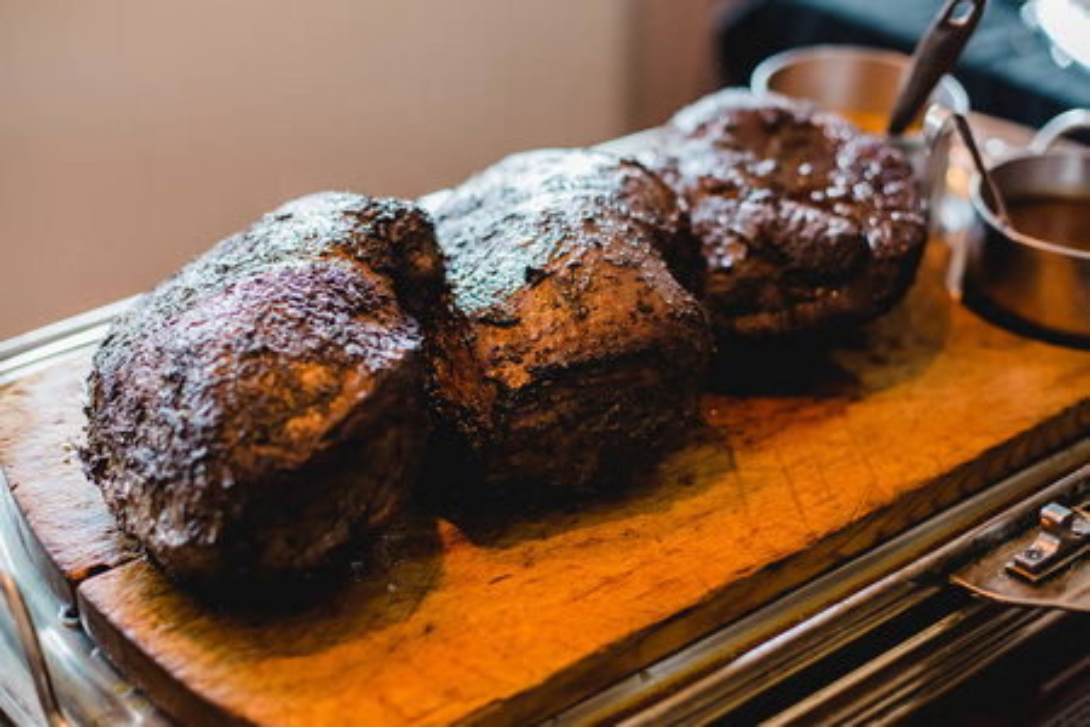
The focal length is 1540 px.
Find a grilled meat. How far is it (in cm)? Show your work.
Pixel: (267, 393)
Edge pixels: (151, 553), (408, 204)
Apparent size = sqrt((408 - 151)^2 + (553 - 204)^2) = 433 px
Physical size ≈ 17.0 cm
Distance from the camera = focal length * physical size / apparent size = 1540 * 17.0 / 433 = 60.5 cm
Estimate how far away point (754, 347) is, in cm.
75.3
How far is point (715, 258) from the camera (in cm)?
74.4
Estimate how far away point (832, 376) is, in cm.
78.3
